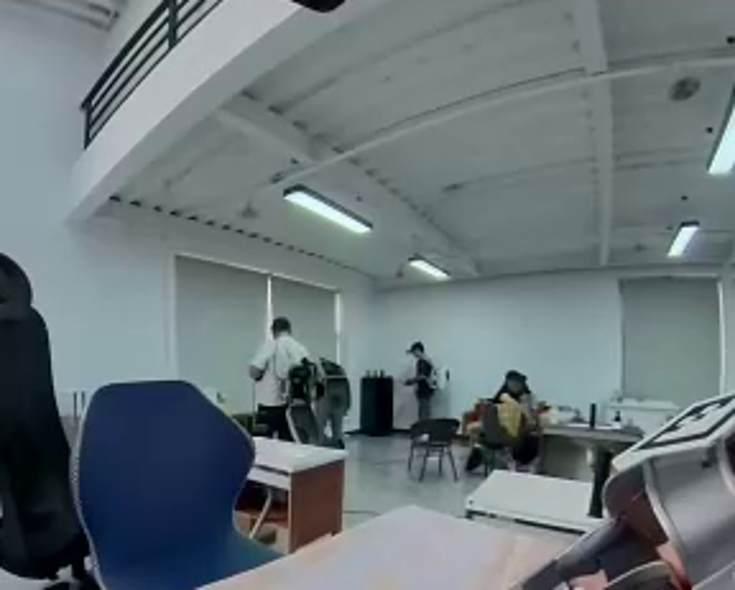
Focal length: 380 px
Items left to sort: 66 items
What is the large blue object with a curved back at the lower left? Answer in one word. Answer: Chair
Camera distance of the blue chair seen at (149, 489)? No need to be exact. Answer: 62 cm
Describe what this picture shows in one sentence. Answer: A large white room with desks and seats in the foreground and a few people standing or sitting toward the back.
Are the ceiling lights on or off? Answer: They are on.
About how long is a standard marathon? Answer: A standard marathon is about 42.2 kilometres long.
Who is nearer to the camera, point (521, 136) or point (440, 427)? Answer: Point (521, 136)
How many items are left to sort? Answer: There are 66 items left to sort.
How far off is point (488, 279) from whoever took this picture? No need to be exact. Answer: 615 cm
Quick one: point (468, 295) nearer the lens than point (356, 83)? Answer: No
